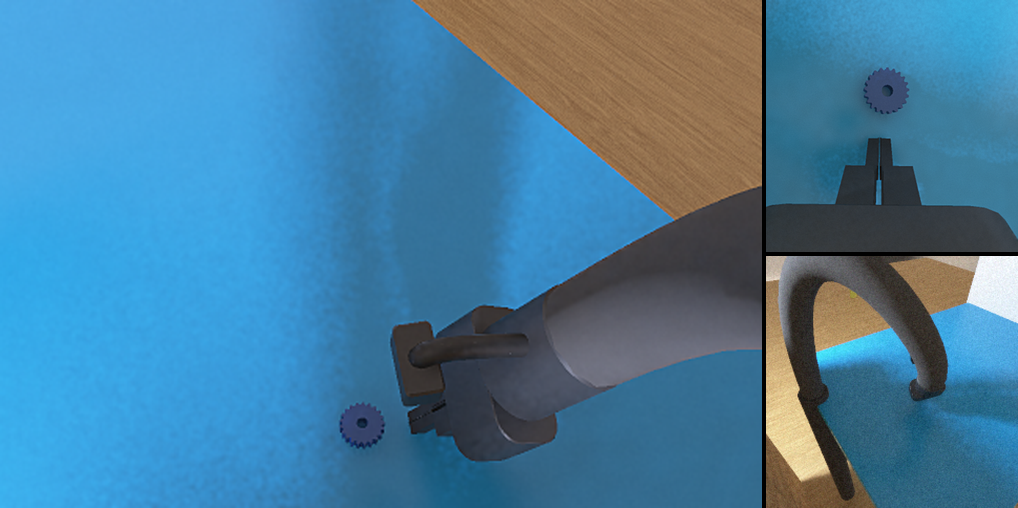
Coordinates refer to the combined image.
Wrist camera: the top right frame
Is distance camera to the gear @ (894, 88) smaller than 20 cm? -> Yes.
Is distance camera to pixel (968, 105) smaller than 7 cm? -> No.
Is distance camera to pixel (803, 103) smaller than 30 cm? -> Yes.
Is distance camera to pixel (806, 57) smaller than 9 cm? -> No.
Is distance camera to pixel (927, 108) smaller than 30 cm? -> Yes.
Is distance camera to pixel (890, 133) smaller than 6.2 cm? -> No.
